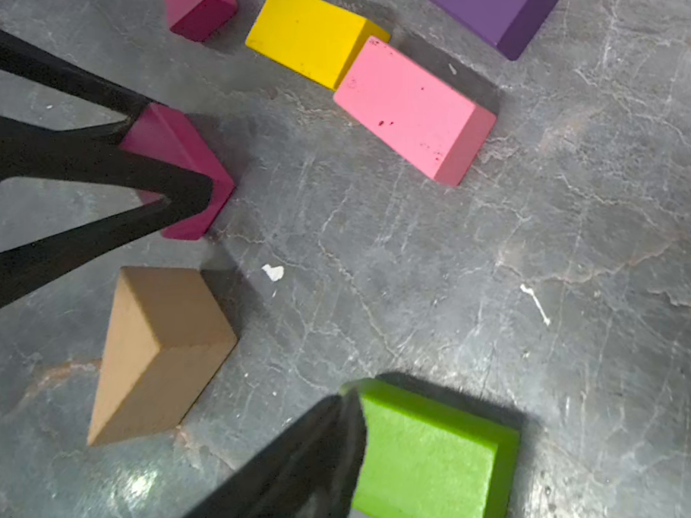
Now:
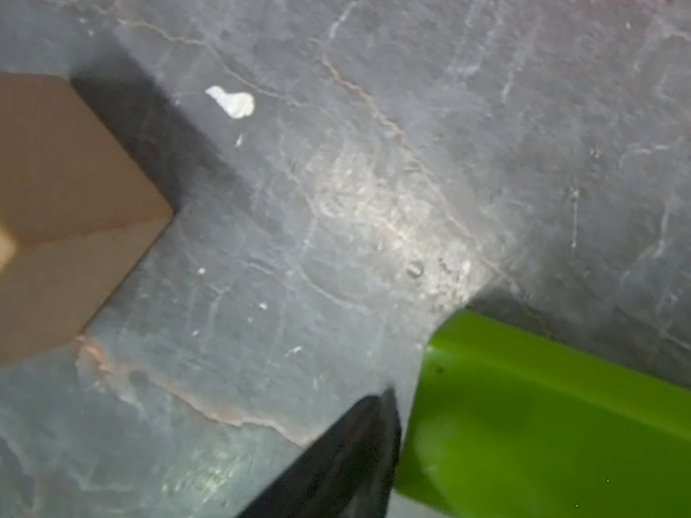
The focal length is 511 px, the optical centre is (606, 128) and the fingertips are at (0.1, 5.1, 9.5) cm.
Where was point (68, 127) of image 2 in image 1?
[194, 292]
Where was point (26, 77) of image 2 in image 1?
[181, 269]
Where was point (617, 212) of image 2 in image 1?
[456, 310]
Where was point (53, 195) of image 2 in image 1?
[180, 326]
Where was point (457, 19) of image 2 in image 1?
[382, 212]
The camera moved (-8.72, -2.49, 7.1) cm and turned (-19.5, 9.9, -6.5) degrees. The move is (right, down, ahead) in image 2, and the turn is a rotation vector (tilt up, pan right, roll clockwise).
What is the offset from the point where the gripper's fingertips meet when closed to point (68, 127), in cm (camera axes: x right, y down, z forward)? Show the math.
In image 1: (194, 292)
Lens distortion: small, but non-square pixels can throw off triangulation
Estimated depth ≈ 10.8 cm
Right of the camera = (x - centre x) * depth / focal length = (68 - 606) * 10.8 / 511 = -11.4 cm
Down from the camera = (y - centre y) * depth / focal length = (127 - 128) * 10.8 / 511 = 0.0 cm
From the fingertips = (right, down, depth) - fingertips = (-11.4, 0.0, 10.8) - (0.1, 5.1, 9.5) = (-11.5, -5.1, 1.3) cm
Is that point where the fingertips would close? no
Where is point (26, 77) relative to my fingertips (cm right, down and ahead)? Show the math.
In image 1: (181, 269)
Lens distortion: small, but non-square pixels can throw off triangulation
Estimated depth ≈ 10.8 cm
Right of the camera = (x - centre x) * depth / focal length = (26 - 606) * 10.8 / 511 = -12.3 cm
Down from the camera = (y - centre y) * depth / focal length = (77 - 128) * 10.8 / 511 = -1.1 cm
From the fingertips = (right, down, depth) - fingertips = (-12.3, -1.1, 10.8) - (0.1, 5.1, 9.5) = (-12.4, -6.2, 1.3) cm
Is that point where the fingertips would close? no
